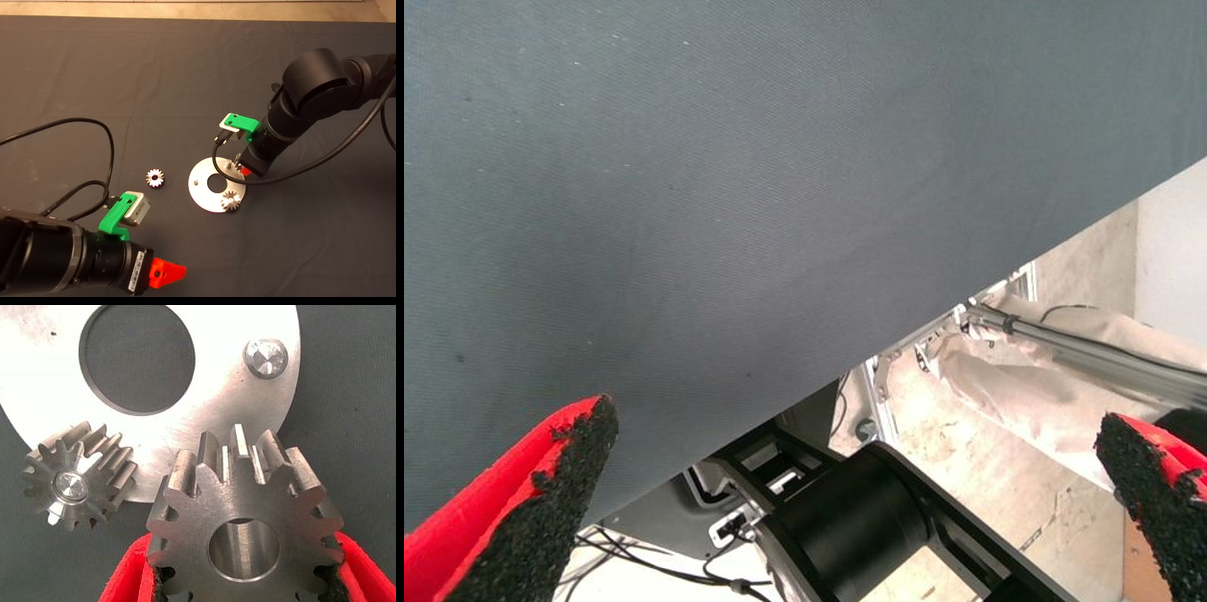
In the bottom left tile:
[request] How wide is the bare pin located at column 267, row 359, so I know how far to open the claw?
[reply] 0.017 m
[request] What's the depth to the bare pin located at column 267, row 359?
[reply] 0.146 m
